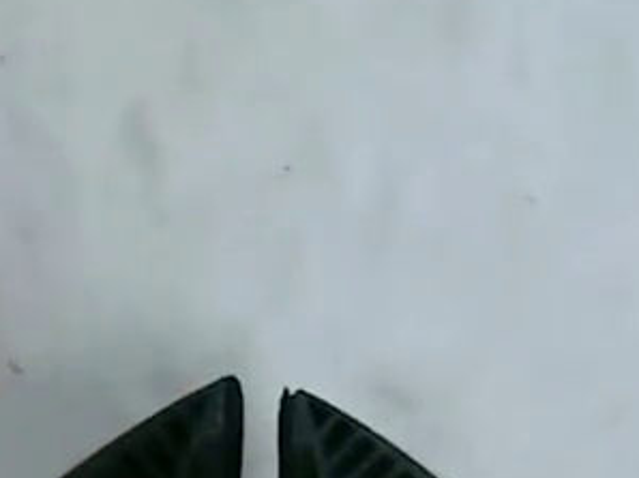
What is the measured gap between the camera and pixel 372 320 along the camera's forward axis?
145 mm

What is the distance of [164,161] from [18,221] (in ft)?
0.077

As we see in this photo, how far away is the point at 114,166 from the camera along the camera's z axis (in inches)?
5.75

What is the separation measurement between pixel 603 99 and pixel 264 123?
5.2cm

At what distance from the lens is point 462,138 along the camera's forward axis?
5.82 inches

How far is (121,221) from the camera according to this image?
0.145m

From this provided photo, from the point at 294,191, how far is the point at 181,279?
0.071ft

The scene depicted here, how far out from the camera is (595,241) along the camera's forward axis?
0.147 m

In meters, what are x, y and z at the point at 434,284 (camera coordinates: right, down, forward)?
(0.017, 0.007, 0.146)

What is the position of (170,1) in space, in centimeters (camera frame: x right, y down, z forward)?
(-2.2, -3.6, 14.9)

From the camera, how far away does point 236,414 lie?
0.427ft

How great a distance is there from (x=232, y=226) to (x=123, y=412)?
32 millimetres

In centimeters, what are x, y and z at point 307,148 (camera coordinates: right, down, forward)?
(-0.2, -1.4, 14.7)

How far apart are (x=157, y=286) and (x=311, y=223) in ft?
0.082

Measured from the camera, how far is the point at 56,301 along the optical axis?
14.3 centimetres

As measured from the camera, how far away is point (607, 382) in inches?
5.72

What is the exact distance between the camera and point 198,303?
144 millimetres
